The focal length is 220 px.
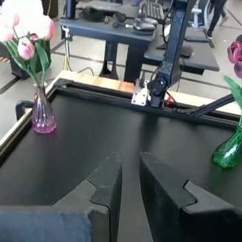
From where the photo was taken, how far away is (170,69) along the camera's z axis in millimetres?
680

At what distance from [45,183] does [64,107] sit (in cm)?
30.3

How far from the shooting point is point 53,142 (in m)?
0.598

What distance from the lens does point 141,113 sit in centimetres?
76.3

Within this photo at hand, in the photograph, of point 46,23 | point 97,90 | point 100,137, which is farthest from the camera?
point 97,90

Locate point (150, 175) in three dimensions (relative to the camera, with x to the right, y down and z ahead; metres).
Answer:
(0.011, 0.021, 0.085)

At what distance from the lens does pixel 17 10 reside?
42.3 centimetres

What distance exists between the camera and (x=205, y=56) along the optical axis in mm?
1114

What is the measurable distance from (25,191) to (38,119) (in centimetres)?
20.5

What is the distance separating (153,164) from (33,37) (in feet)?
1.416

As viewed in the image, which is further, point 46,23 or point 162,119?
point 162,119

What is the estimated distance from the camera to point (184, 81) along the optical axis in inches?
111.84

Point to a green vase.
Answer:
(228, 151)

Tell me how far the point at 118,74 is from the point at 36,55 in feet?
7.593

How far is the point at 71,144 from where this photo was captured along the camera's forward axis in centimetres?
60.3

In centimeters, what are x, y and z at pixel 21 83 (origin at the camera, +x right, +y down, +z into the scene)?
(-109.6, -40.9, 233.6)

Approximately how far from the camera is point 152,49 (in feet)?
3.553

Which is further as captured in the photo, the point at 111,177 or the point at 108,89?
the point at 108,89
